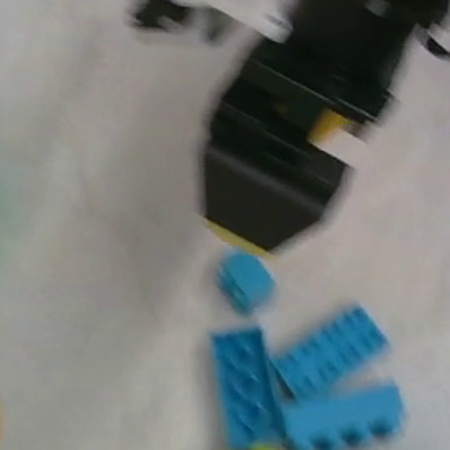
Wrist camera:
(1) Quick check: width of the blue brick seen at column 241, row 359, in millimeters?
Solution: 31 millimeters
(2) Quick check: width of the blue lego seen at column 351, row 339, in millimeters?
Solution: 29 millimeters
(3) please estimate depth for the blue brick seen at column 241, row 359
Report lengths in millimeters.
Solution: 366 millimeters
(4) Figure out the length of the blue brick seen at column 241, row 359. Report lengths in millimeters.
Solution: 62 millimeters
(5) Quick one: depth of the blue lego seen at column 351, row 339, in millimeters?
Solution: 374 millimeters
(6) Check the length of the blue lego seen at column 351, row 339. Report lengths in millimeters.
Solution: 64 millimeters
